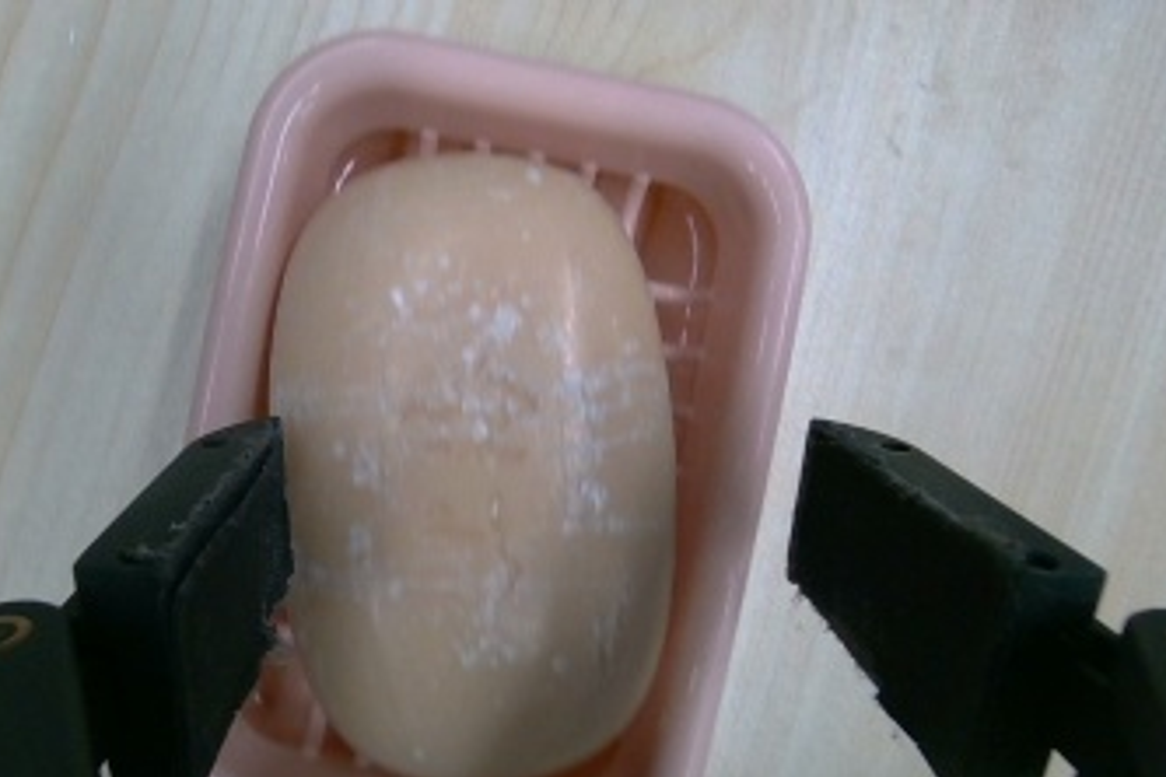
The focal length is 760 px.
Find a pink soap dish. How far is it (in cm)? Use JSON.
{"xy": [390, 96], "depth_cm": 11.9}
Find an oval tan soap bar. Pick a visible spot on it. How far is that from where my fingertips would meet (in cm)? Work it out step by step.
Where the fingertips would meet: at (541, 470), depth ≈ 11.4 cm
Oval tan soap bar: at (467, 376), depth ≈ 10.1 cm
Forward = object depth - fingertip depth = 10.1 - 11.4 = -1.3 cm
Right of the fingertips ≈ -1.1 cm
Down from the fingertips ≈ -1.3 cm
Distance = √(forward² + right² + down²) = √((-1.3)² + (-1.1)² + (-1.3)²) = 2.1 cm
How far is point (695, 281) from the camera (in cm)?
12.8
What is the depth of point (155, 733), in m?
0.067
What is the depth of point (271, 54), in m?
0.140
